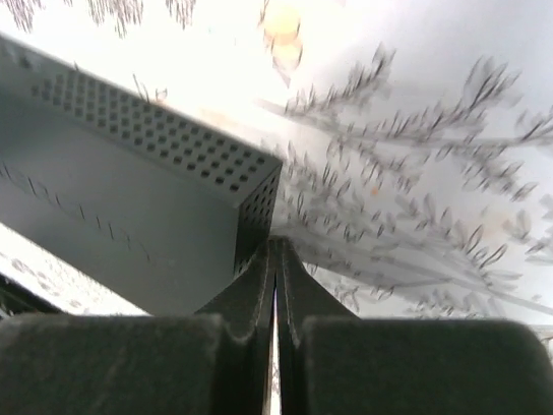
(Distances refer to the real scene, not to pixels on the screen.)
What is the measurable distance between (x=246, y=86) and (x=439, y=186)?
0.061 metres

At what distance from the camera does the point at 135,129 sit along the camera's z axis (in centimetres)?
12.7

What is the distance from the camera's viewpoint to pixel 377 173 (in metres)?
0.112

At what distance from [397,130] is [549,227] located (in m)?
0.044

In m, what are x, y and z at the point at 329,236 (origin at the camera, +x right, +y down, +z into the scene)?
(0.018, 0.010, 0.137)

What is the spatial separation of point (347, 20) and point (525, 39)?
0.122 feet

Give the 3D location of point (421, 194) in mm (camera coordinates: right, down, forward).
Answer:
(40, -4, 110)

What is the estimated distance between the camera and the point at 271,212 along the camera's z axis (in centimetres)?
14.0

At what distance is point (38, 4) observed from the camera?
5.42 inches

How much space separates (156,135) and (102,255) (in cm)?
7.8

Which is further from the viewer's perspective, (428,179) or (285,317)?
(428,179)

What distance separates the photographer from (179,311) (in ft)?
0.553

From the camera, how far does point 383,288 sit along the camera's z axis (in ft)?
0.457

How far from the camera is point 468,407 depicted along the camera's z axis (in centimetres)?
3.0

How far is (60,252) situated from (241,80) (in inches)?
5.64

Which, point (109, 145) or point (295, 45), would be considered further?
point (109, 145)

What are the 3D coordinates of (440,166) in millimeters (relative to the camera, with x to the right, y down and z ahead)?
(42, -11, 102)

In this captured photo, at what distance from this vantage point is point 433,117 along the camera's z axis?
0.095 metres

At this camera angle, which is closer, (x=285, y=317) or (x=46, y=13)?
(x=285, y=317)

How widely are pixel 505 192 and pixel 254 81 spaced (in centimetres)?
7.3

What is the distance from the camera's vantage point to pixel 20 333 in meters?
0.034

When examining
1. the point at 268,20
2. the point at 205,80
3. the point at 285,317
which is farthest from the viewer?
the point at 205,80

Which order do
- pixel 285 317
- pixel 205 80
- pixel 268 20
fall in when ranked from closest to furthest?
pixel 285 317, pixel 268 20, pixel 205 80
